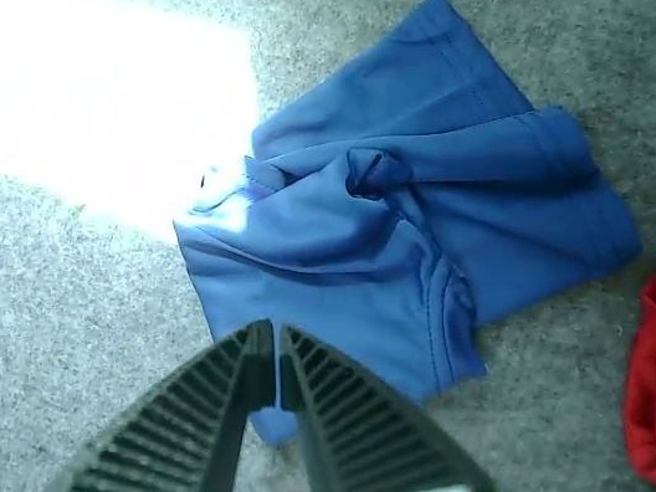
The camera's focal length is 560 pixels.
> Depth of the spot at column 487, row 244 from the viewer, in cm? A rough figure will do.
28 cm
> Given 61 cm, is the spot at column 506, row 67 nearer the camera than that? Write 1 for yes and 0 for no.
1
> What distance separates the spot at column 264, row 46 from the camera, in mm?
318 mm
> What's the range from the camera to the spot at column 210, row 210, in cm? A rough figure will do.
29 cm
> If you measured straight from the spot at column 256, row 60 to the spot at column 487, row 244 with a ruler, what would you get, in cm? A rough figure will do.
16 cm
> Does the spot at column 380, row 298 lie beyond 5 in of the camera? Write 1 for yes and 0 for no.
1
